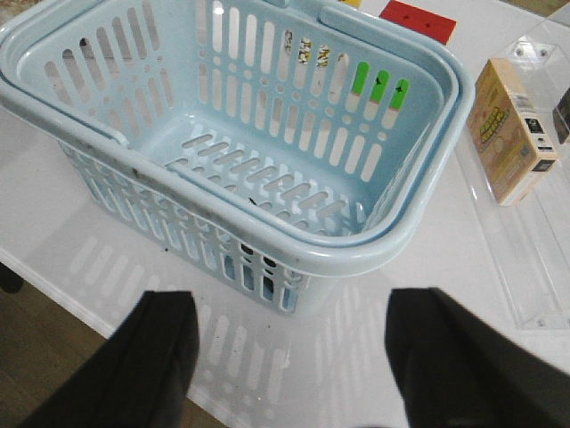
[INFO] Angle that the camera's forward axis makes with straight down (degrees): 34 deg
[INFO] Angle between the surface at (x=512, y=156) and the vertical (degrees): 1 deg
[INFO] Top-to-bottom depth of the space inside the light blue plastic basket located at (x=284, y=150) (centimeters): 18.0cm
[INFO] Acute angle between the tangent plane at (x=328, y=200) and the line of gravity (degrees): 89 deg
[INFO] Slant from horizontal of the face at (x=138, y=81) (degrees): 84 deg
